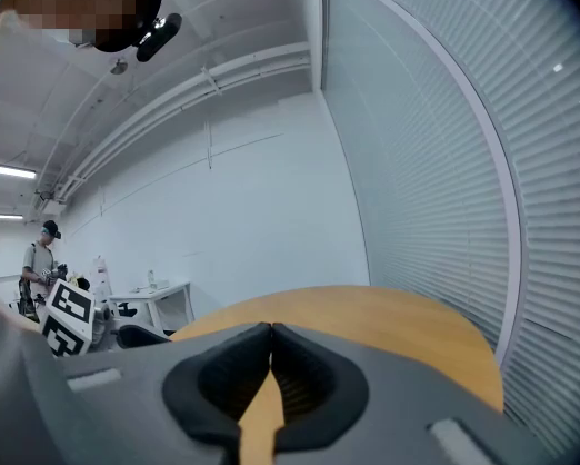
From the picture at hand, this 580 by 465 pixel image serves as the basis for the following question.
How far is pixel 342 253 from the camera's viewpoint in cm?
163.1

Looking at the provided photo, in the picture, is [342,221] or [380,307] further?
[342,221]

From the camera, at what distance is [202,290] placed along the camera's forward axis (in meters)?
1.785

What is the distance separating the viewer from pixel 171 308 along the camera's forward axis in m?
1.798

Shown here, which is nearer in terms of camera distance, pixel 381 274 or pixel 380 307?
pixel 380 307

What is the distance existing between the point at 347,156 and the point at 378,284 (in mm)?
1065

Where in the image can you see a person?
(39, 264)

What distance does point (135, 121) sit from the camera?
4.532ft

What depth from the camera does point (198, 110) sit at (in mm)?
1940

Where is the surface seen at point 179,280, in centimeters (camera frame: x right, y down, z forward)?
(-140.8, 61.6, 182.2)

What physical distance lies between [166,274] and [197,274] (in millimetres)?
535

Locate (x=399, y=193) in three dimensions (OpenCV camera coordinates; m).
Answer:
(0.537, -0.195, 0.749)

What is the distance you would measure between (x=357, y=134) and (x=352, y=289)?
3.317 feet

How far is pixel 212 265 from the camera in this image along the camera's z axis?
5.856 ft

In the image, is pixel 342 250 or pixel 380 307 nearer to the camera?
pixel 380 307

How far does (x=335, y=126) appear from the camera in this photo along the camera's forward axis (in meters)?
1.440

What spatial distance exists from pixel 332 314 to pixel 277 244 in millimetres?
1202

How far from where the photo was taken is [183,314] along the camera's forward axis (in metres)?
1.775
